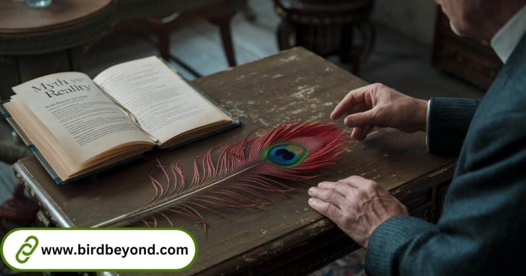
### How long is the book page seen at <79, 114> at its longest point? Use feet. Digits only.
0.7

